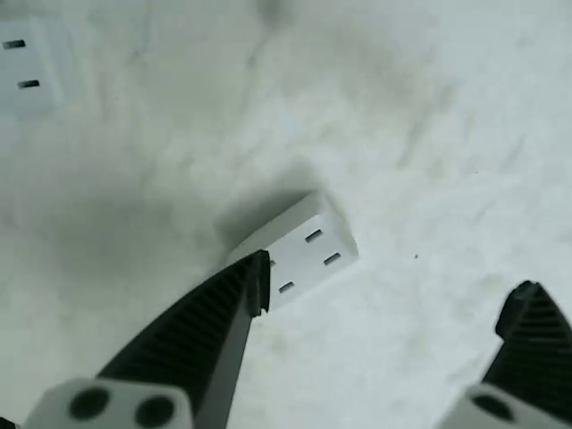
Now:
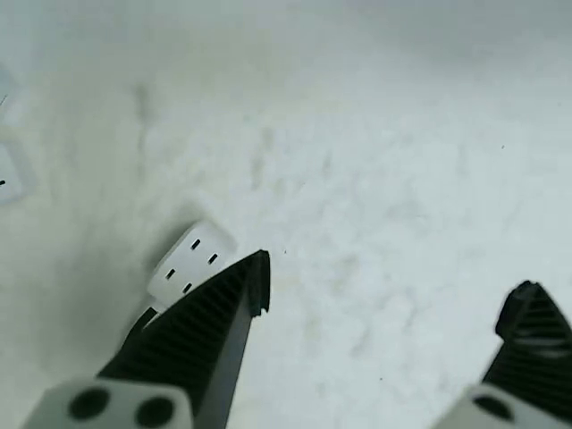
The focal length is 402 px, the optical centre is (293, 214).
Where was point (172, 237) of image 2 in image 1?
[267, 205]
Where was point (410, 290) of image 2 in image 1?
hidden
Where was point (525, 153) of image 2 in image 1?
out of view
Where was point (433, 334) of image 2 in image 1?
hidden
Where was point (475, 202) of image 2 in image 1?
out of view
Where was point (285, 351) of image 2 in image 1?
[372, 364]
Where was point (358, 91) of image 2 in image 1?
out of view
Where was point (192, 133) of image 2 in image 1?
[336, 60]
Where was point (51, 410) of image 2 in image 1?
on the gripper
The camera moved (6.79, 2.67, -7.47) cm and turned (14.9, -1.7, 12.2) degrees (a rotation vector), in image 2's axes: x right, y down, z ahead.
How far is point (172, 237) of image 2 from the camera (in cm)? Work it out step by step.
Same point in image 1: (267, 205)
Lens distortion: small
With the camera's turn undone = (267, 205) rotated by (-14.9, 1.7, -12.2) degrees = (288, 315)
Shift in x = 288 − 172 = 116 px
Pixels from centre = 288 − 293 = -5 px
Depth = (focal length × move right − pixels from centre × move ahead) / shift = (402 × 6.79 − (-5) × (-7.47)) / 116 = (2729.58 − 37.35) / 116 = 2692.23 / 116 = 23.2 cm
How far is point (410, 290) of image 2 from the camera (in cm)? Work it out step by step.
Same point in image 1: hidden, so can't triangulate
Depth by eye ≈ 24.1 cm
